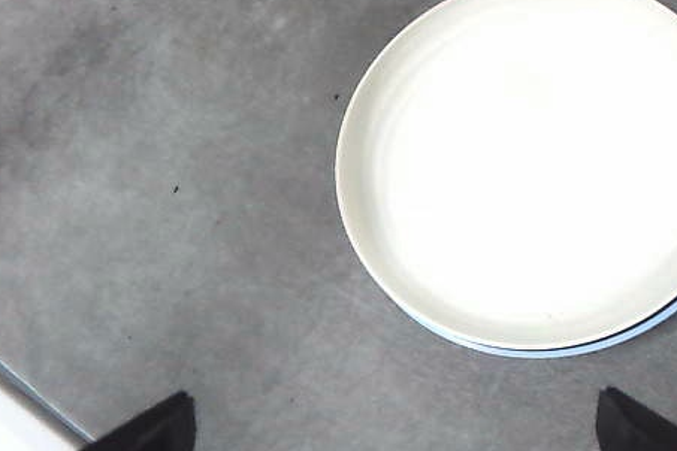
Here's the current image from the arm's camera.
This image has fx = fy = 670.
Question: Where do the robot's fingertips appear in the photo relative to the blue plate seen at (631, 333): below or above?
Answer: Below

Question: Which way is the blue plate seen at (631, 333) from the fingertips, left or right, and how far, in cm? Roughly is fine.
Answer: 11 cm to the right

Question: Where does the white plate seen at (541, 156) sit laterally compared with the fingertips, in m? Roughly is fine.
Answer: 0.08 m to the right

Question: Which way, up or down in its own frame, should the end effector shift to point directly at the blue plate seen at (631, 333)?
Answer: Down

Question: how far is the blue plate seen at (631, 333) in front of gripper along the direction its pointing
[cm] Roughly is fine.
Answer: 17 cm

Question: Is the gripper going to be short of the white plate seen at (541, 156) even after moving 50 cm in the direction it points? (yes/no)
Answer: No

